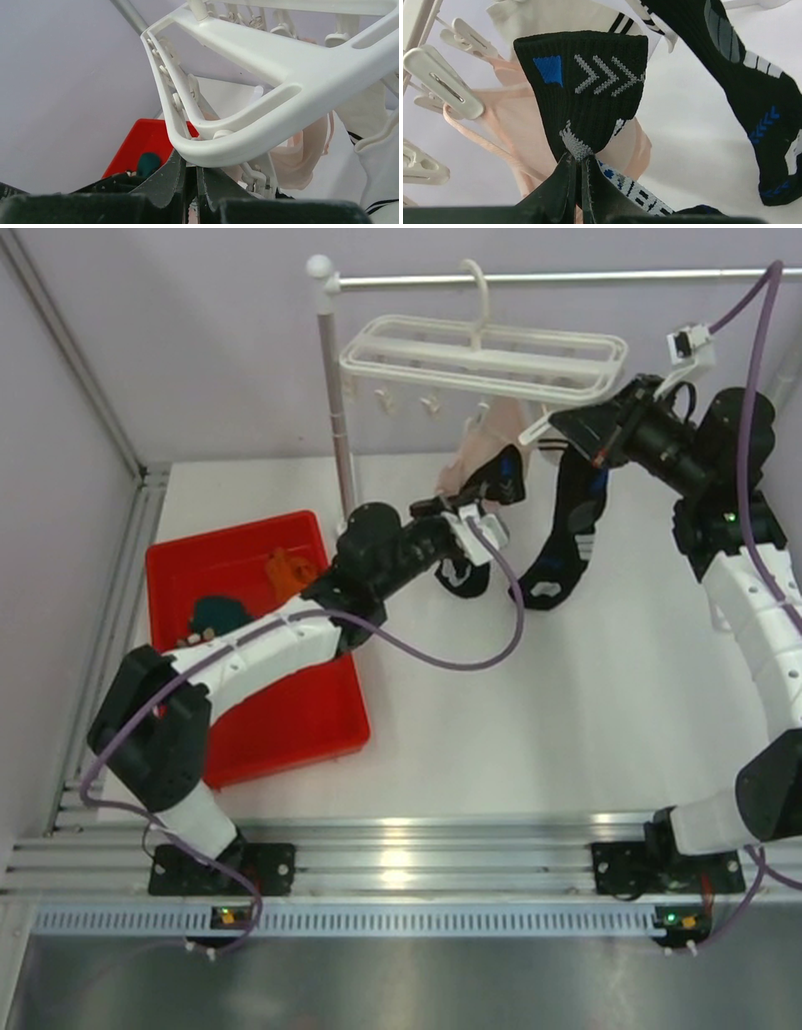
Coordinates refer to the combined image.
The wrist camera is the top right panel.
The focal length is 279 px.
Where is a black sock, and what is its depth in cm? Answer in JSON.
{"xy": [588, 80], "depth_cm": 11.9}
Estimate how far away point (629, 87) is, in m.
0.117
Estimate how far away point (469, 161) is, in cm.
47.4
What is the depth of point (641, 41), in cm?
10.9
